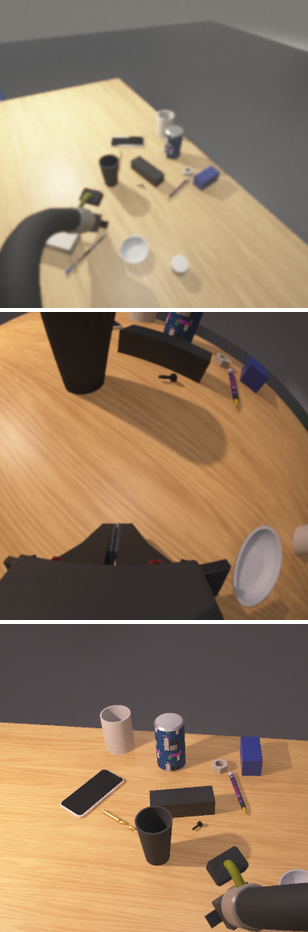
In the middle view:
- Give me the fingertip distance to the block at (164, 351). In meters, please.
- 0.219 m
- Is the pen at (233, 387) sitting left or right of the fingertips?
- Right
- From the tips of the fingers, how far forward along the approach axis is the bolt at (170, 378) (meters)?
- 0.105 m
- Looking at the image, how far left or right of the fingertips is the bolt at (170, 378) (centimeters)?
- 5.9 cm to the right
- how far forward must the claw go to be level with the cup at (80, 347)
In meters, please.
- 0.026 m
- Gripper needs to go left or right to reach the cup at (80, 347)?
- Left
